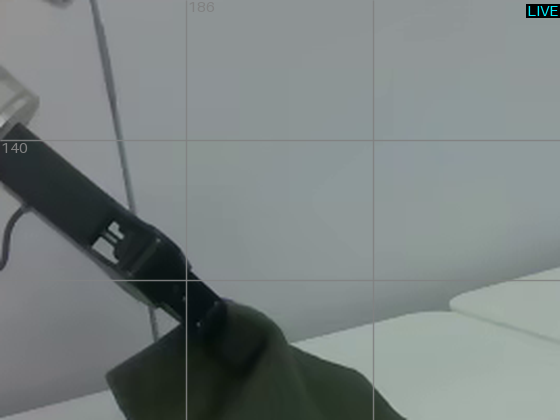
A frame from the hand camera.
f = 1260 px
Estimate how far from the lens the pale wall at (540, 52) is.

about 98 cm

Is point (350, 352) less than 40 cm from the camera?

no

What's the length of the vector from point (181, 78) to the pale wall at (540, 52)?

about 29 cm

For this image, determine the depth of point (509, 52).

about 97 cm

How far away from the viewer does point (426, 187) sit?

about 96 cm

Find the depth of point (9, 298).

about 85 cm

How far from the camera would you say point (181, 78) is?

about 87 cm

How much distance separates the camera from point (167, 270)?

about 63 cm

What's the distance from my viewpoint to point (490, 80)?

about 97 cm

